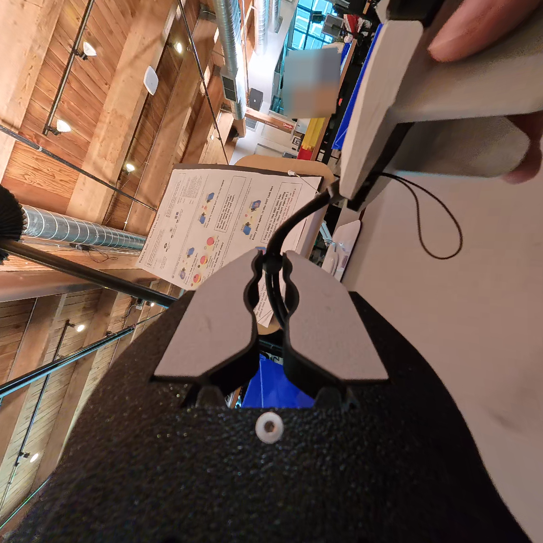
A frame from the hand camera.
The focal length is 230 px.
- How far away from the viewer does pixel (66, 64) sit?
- Close to 238 cm.
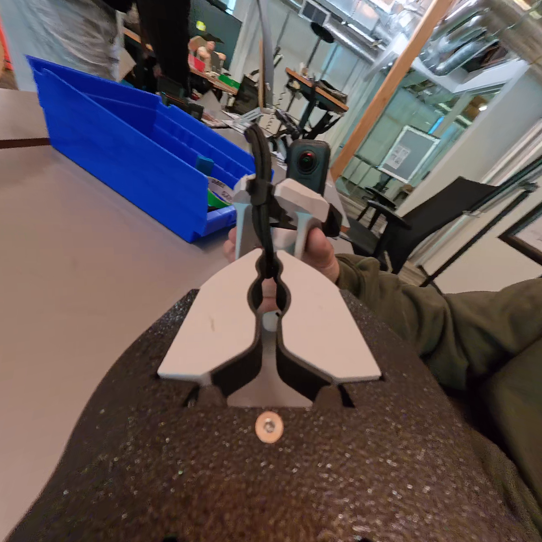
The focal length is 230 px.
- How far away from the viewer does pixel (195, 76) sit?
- Close to 292 cm.
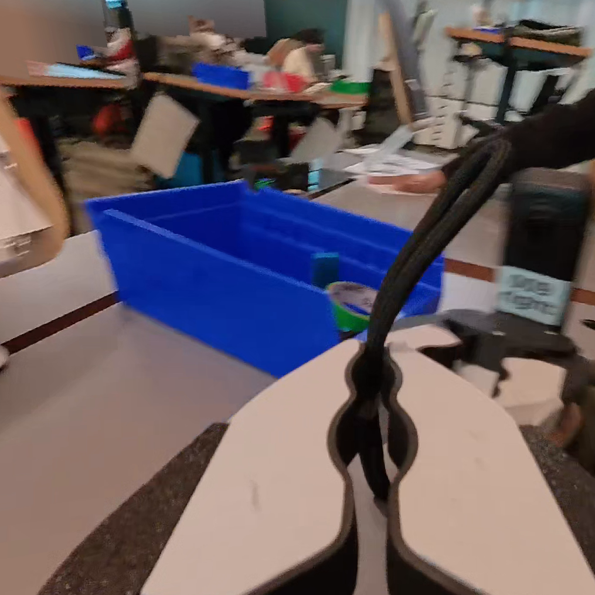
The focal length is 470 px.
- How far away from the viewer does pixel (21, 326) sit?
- Close to 48 cm.
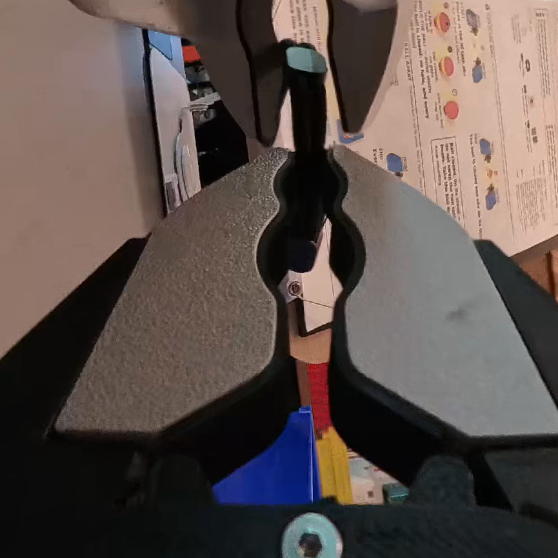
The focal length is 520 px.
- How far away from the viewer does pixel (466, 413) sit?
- Close to 7 cm.
